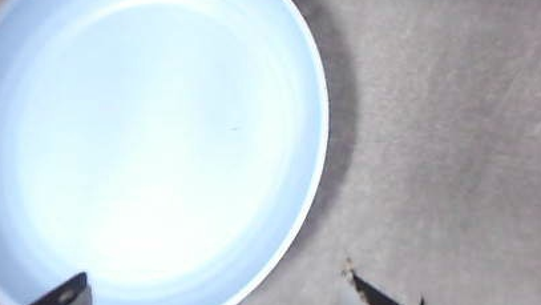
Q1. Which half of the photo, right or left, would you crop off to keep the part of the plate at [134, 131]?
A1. right

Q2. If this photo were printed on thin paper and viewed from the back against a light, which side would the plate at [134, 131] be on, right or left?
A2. right

